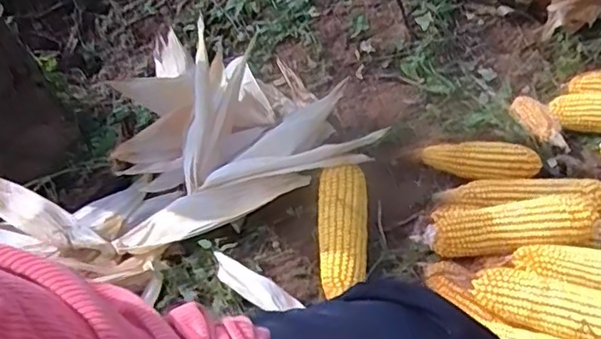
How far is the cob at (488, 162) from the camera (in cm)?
83.5
